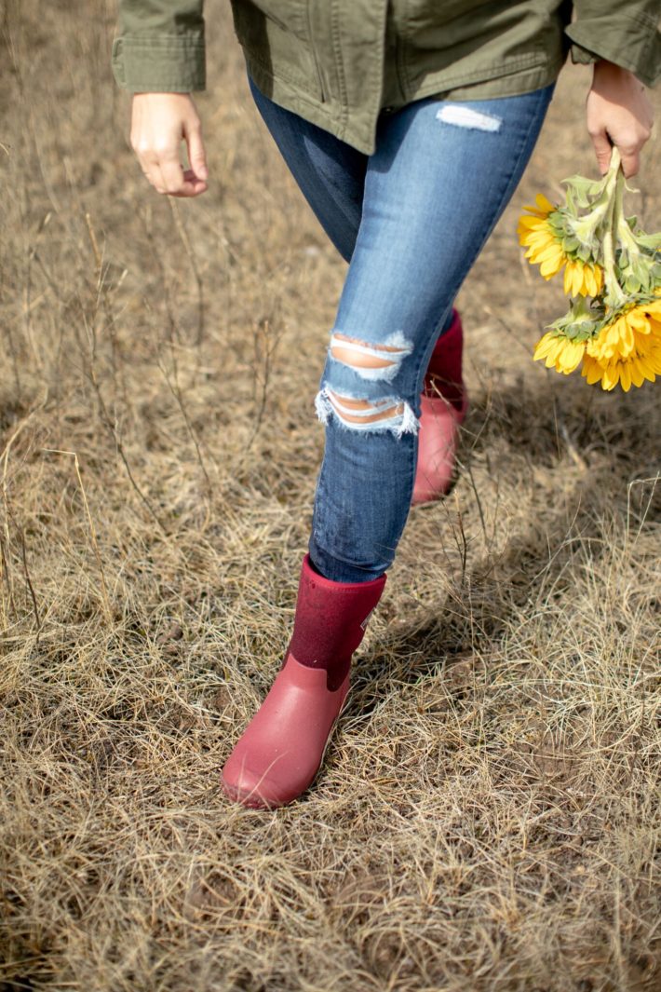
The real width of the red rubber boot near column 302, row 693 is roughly 9 centimeters.
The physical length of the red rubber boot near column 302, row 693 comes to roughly 32 centimeters.
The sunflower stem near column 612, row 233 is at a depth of 154 centimeters.
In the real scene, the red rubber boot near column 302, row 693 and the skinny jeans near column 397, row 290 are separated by 57 centimeters, point to point.
